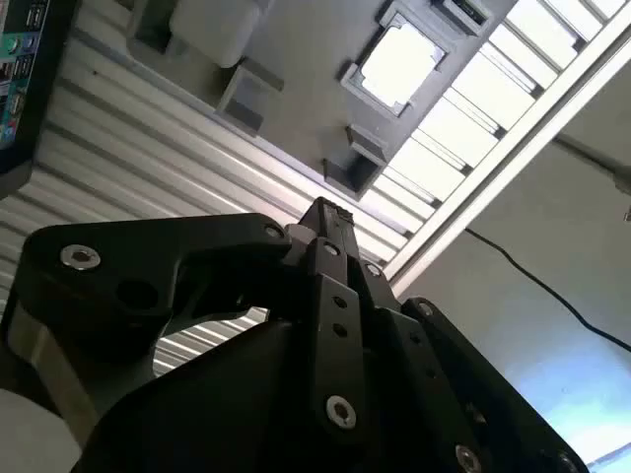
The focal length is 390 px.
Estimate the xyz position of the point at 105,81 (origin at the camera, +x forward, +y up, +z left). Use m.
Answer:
(0.299, 0.120, 0.162)

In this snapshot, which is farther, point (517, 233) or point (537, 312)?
point (537, 312)

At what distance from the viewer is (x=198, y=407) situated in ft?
0.20

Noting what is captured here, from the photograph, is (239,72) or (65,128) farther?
(65,128)

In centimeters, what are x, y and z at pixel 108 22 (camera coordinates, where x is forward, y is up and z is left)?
(27.8, 15.4, 14.8)

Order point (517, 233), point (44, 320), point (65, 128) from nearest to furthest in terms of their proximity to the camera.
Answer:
point (44, 320) → point (65, 128) → point (517, 233)

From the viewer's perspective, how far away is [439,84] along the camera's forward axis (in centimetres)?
29.7

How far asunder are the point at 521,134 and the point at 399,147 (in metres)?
0.10

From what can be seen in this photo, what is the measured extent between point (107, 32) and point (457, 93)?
0.881ft

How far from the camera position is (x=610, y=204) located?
127.2cm

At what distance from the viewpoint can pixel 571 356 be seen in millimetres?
1715

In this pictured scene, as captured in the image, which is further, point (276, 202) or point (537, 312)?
point (537, 312)

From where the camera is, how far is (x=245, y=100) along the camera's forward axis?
301mm

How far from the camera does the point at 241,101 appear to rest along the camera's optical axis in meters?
0.30

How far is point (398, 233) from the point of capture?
378 millimetres

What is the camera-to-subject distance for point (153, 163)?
0.33 metres

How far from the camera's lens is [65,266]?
6.7 cm

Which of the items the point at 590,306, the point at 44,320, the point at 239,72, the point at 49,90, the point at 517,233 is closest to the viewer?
the point at 44,320

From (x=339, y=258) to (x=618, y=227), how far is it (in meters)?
1.61

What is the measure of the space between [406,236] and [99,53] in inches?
11.83

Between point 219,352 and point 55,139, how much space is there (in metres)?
0.33

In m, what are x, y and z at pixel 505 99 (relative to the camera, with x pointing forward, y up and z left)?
(0.312, 0.110, -0.153)

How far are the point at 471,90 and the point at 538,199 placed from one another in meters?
1.14
